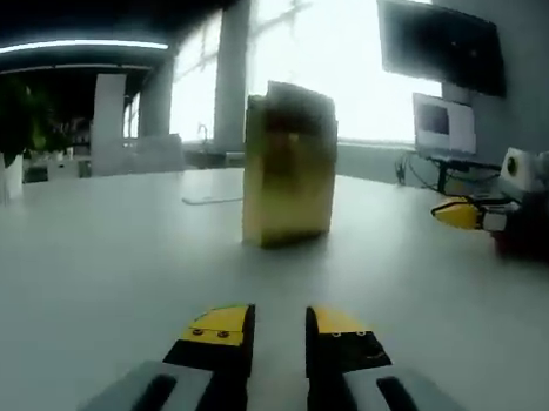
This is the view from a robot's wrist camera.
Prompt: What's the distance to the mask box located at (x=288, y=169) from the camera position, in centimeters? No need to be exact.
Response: Around 27 centimeters

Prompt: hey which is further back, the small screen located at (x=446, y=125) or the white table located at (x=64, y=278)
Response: The small screen

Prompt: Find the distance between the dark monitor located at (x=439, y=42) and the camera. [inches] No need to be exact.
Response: Around 27 inches

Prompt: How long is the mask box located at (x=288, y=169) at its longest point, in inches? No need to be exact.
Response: Around 7 inches

